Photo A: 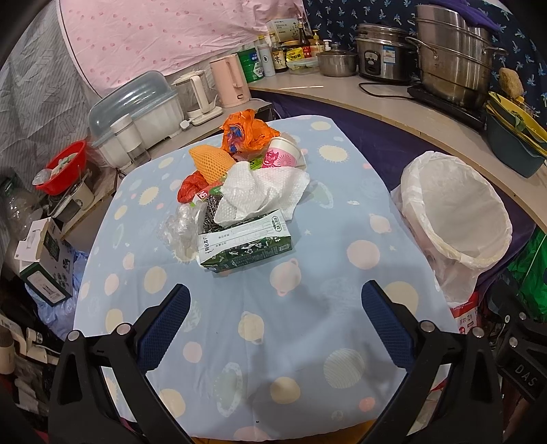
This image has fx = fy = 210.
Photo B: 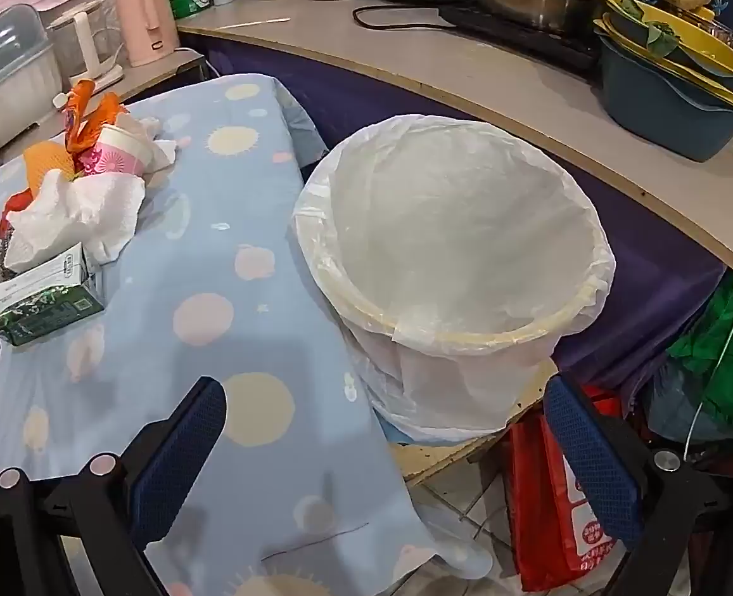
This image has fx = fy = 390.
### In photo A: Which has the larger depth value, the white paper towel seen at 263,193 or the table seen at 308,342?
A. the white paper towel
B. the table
A

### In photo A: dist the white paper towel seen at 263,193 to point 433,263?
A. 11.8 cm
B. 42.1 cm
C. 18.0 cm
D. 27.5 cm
D

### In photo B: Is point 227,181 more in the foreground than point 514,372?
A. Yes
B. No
B

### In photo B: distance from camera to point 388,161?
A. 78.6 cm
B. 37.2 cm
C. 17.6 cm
B

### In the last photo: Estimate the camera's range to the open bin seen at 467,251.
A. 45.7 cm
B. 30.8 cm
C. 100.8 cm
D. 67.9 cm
A

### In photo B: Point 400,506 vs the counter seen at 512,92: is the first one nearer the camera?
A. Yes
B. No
A

